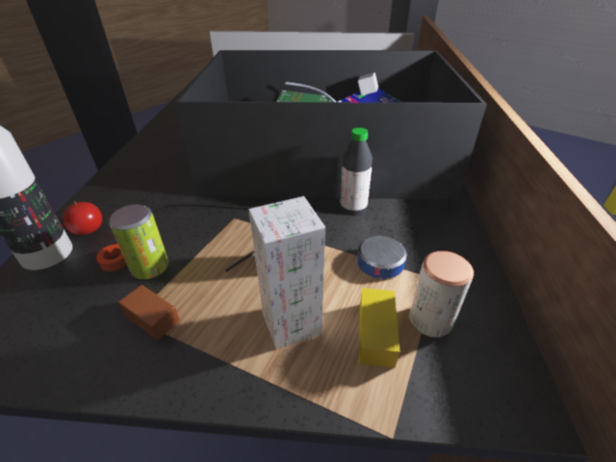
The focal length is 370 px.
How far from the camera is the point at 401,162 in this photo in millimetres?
782

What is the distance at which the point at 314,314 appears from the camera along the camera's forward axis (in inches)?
20.60

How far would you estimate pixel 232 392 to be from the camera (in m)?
0.49

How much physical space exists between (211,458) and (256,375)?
0.92 metres

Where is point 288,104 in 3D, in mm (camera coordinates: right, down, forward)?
(-38, -245, 711)

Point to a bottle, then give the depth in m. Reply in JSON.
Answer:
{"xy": [356, 174], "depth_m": 0.728}

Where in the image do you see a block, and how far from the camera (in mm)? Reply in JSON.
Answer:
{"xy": [368, 84], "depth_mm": 988}

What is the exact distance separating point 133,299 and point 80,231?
25.6 centimetres

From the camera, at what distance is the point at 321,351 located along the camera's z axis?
538 mm

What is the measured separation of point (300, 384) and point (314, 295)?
122mm

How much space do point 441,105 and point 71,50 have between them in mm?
2175

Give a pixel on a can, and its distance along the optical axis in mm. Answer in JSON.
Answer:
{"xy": [440, 293], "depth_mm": 493}

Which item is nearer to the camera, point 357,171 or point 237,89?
point 357,171

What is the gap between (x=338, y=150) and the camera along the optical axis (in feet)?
2.52

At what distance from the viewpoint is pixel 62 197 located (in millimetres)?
2389

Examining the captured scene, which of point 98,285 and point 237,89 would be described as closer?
point 98,285

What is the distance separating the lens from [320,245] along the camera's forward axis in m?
0.44

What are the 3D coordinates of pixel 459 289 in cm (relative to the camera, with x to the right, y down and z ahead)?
(20.0, 7.7, 48.4)

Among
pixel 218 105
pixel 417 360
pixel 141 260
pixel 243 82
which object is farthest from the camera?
pixel 243 82

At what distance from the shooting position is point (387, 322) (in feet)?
1.73
